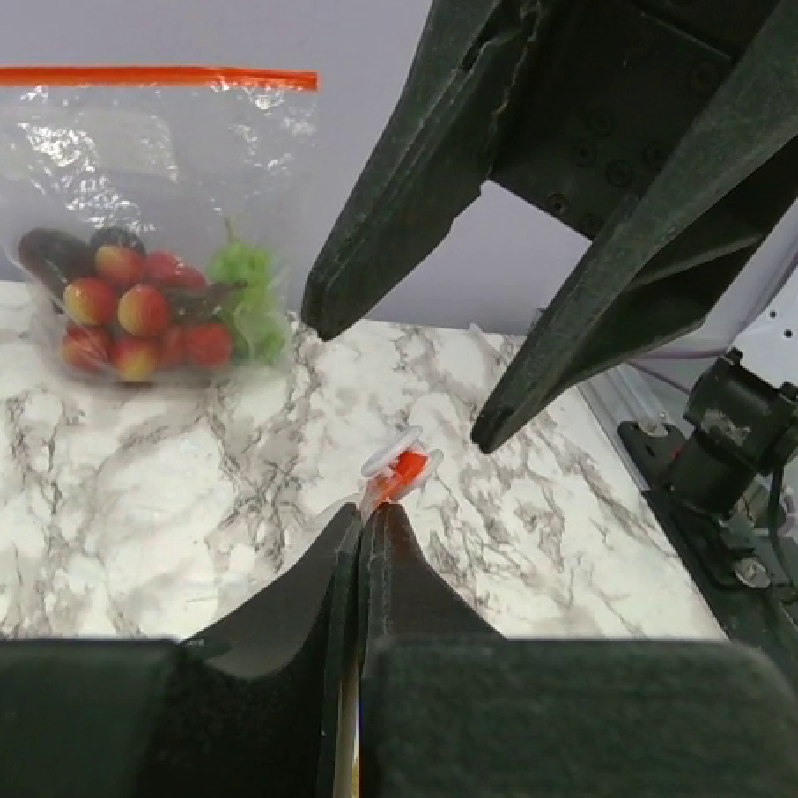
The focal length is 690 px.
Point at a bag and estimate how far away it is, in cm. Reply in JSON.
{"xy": [141, 185], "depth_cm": 51.4}
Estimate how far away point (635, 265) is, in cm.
11.4
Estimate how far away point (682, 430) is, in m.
0.70
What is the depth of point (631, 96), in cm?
14.9
